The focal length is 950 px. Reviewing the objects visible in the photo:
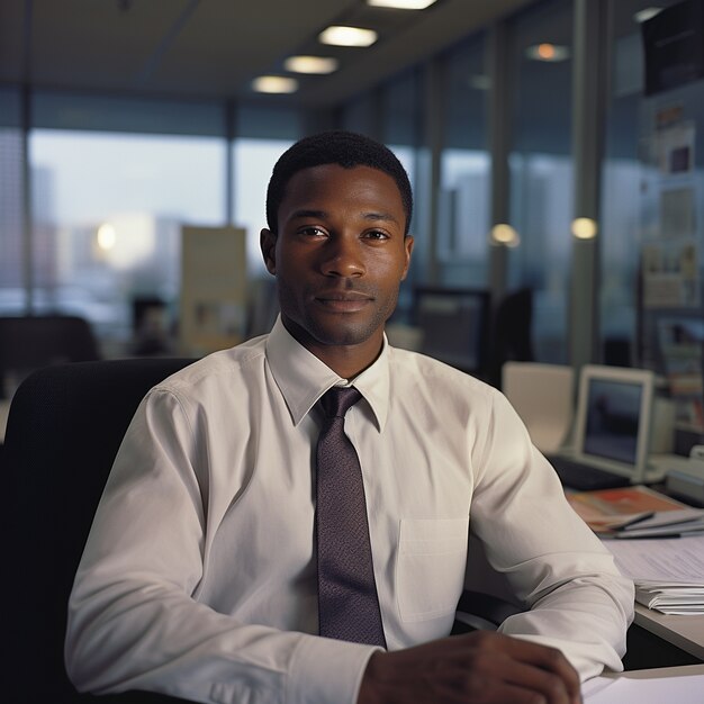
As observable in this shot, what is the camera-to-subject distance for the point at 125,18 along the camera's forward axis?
4.78 meters

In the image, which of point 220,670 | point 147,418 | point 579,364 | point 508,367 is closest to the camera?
point 220,670

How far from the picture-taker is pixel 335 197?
136cm

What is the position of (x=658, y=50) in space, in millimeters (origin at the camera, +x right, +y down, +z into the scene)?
(1027, -1012, 3195)

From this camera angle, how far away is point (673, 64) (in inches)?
122

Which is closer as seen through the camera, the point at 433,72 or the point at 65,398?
the point at 65,398

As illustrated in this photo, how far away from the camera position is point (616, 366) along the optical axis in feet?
12.4

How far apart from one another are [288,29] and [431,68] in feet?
3.60

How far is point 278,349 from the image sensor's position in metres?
1.42

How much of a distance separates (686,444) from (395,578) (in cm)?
194

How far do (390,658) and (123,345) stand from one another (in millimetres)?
6231

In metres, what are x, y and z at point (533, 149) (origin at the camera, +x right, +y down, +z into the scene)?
(0.86, -0.97, 4.54)

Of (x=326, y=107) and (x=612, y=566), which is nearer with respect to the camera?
(x=612, y=566)

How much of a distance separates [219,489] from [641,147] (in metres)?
2.65

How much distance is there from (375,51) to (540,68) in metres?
1.29

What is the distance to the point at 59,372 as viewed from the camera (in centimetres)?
147

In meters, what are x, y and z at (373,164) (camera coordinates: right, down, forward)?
(0.03, -0.27, 1.40)

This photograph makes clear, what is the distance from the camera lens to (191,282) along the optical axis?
492cm

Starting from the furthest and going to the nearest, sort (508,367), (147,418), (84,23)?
(84,23) → (508,367) → (147,418)

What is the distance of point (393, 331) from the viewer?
186 inches

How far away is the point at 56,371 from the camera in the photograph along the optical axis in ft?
4.83

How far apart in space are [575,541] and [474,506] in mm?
158

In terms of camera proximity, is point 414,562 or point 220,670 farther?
point 414,562
